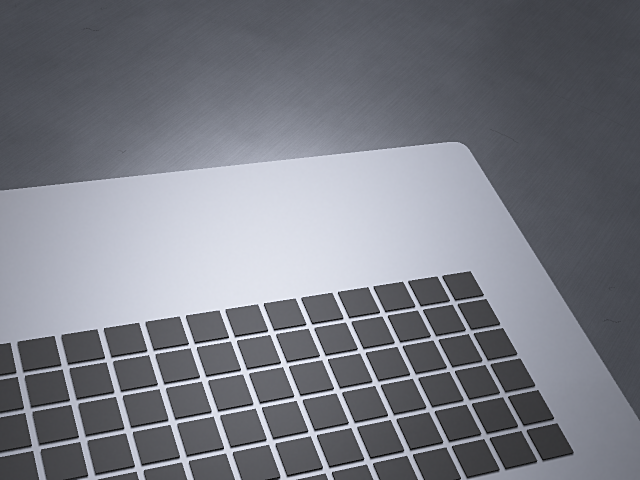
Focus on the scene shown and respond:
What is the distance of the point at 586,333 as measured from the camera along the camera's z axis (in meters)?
0.57

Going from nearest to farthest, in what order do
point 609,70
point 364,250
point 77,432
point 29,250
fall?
1. point 77,432
2. point 29,250
3. point 364,250
4. point 609,70

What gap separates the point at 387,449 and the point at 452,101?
10.80 inches

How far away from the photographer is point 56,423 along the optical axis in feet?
1.52

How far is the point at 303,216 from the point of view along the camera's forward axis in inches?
22.69

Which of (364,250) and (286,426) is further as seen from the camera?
(364,250)

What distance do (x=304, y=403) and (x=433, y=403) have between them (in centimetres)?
5.9

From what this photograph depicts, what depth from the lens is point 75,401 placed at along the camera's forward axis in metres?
0.47

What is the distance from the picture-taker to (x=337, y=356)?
515 mm

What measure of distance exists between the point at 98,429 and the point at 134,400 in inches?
0.83

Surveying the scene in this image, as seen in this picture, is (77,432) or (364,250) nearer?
(77,432)

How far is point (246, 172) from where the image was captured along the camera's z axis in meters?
0.59

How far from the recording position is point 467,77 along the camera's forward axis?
708 mm

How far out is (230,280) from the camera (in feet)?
1.76

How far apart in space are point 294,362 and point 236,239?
79mm

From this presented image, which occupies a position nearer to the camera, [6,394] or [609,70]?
[6,394]

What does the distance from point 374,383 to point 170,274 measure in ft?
0.36

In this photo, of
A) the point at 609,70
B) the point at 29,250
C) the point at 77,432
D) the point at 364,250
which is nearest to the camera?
the point at 77,432

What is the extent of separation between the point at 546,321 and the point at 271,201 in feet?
0.50

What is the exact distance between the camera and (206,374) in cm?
49.4

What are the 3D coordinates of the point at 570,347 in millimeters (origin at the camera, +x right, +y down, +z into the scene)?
(122, 52, 545)

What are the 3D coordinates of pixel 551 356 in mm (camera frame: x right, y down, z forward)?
(111, 56, 538)

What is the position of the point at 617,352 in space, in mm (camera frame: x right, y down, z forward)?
(150, 57, 564)
